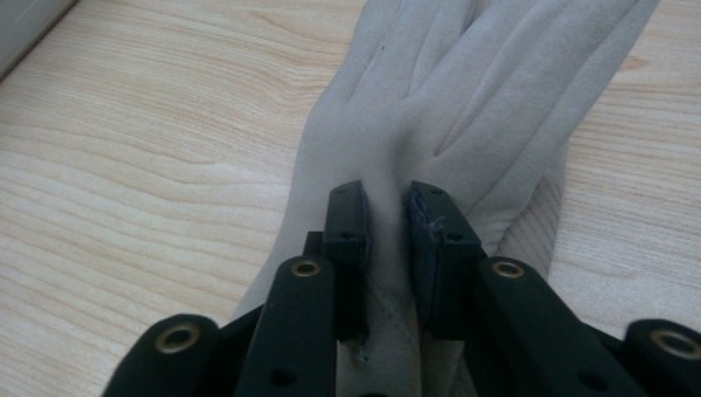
Q1. Judge whether the fabric at 386,217 lies more than 6 inches away from the camera. Reply YES or NO.
A1. NO

Q2. Judge whether the surface at 184,47 lies more than 20 inches away from the camera. Reply YES or NO.
A2. NO

Q3. Judge whether the surface at 164,179 lies more than 12 inches away from the camera. Reply YES or NO.
A3. NO

